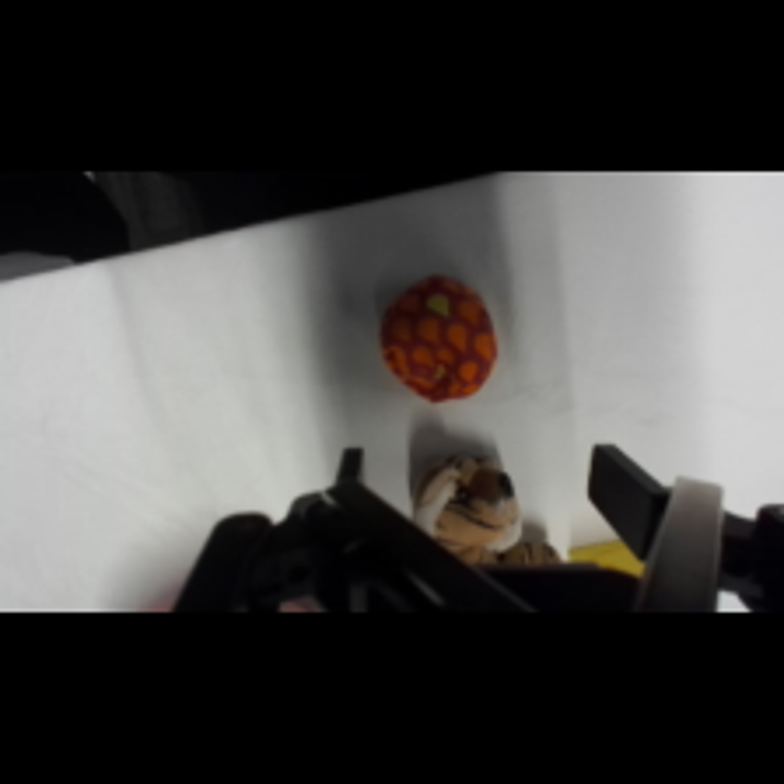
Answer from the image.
How wide is the red ball where the fingers would close on it?
Answer:
2.4 inches
From this vantage point, how far off is the brown knotted toy?
Answer:
9.0 inches
What's the as-the-crow-flies distance from the brown knotted toy at pixel (467, 502) to the red ball at pixel (439, 337)?
Answer:
3.5 inches
